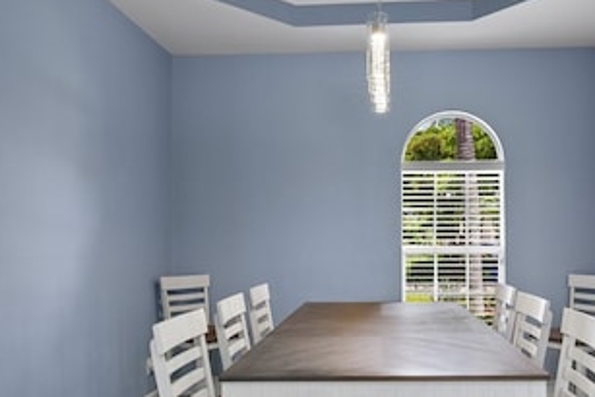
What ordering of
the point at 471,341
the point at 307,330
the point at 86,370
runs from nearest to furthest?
the point at 471,341
the point at 307,330
the point at 86,370

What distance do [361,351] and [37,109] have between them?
2.07 meters

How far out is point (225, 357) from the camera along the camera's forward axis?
2.36 meters

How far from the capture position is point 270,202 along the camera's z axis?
4.60m

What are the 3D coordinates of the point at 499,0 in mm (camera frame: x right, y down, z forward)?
(1314, -1264, 3690)

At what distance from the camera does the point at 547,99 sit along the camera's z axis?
431 centimetres

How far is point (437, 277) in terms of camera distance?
4436 millimetres

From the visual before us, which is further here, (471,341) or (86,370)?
(86,370)

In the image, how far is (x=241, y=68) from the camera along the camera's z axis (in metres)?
4.72

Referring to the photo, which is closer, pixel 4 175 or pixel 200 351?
pixel 200 351

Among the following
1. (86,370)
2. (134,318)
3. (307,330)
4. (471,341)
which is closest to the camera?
(471,341)

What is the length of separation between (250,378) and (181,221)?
10.4 feet

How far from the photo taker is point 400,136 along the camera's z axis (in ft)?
14.6

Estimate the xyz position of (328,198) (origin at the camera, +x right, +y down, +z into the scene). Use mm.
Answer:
(265, 13, 4523)

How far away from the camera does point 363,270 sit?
175 inches

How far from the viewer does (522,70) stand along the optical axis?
4.35 meters

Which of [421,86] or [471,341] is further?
[421,86]

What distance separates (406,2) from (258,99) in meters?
1.38

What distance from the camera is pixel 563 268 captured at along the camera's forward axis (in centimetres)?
418

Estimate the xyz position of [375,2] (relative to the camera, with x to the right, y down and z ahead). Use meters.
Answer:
(0.55, -1.32, 4.01)

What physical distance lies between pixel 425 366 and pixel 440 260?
2822 mm

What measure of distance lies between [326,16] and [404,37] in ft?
1.91

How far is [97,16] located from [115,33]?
227mm
